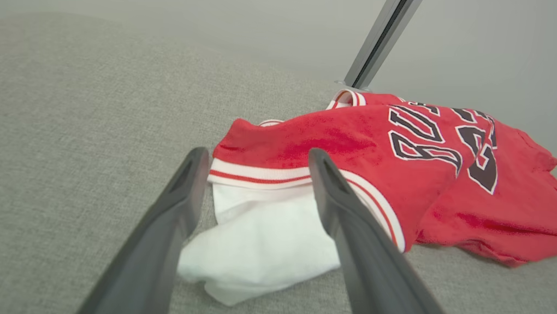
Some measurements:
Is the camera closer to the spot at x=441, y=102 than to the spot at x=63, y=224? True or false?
False.
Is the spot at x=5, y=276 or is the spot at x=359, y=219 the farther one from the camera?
The spot at x=5, y=276 is more distant.
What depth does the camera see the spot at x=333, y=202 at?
About 8.1 cm.
